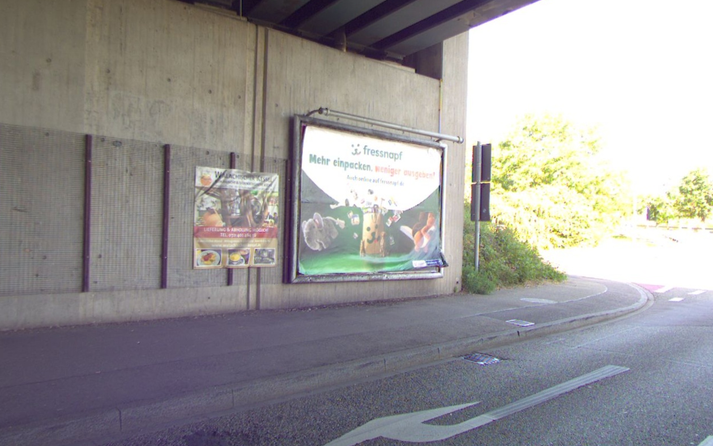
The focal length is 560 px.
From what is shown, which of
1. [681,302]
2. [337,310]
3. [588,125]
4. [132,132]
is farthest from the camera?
[588,125]

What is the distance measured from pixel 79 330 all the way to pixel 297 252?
3586 millimetres

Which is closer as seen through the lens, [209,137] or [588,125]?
[209,137]

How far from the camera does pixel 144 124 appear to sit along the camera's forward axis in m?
7.85

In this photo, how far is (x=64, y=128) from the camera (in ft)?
23.5

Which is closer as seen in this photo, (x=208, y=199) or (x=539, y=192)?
(x=208, y=199)

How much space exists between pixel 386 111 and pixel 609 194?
4914 centimetres

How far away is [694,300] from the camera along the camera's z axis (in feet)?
46.0

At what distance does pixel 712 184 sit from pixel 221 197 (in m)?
54.4

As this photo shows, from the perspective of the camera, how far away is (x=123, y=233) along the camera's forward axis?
7.71m

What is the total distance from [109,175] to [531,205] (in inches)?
1859

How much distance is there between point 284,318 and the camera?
26.9ft

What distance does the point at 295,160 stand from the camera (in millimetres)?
9368

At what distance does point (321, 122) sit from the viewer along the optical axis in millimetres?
9735

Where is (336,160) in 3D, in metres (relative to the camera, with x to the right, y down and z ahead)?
(-0.36, -1.06, 9.98)

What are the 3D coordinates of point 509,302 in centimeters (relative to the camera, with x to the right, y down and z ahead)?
(298, 149, 1098)

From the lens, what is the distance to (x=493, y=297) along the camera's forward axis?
1158cm

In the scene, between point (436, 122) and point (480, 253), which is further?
point (480, 253)

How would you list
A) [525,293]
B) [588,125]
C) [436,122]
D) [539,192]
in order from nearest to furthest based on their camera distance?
[436,122], [525,293], [539,192], [588,125]

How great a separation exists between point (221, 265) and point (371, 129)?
3795 millimetres

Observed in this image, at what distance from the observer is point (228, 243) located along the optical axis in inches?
342

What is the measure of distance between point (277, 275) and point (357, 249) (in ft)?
5.56

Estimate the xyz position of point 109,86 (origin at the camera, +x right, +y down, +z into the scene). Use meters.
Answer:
(-3.34, -1.77, 7.57)
